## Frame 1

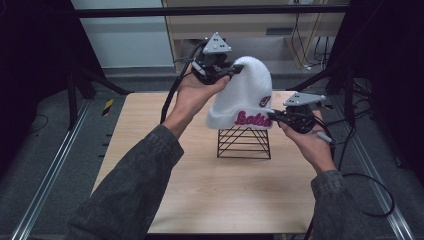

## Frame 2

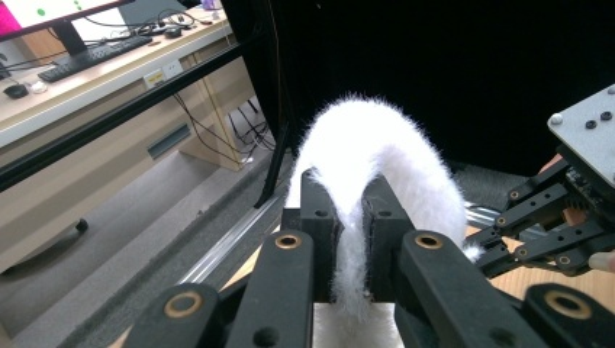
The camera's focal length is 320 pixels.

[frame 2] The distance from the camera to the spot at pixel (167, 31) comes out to 1.35 metres.
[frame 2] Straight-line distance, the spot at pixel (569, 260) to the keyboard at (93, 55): 1.57 metres.
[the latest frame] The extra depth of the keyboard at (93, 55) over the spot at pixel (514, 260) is 1.04 metres.
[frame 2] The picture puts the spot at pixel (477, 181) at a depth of 1.33 metres.
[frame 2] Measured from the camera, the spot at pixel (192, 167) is 1.83 metres away.
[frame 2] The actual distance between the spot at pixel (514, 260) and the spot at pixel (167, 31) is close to 1.51 metres.
